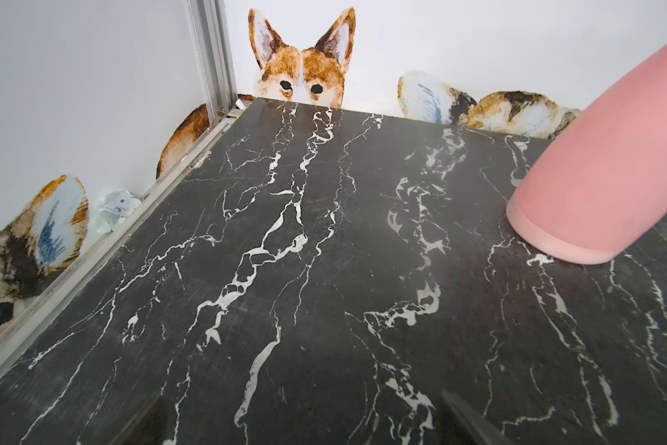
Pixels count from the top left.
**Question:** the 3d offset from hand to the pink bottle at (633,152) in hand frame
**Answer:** right: 198 millimetres, up: 59 millimetres and forward: 113 millimetres

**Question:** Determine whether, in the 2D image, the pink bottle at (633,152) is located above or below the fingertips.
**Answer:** above

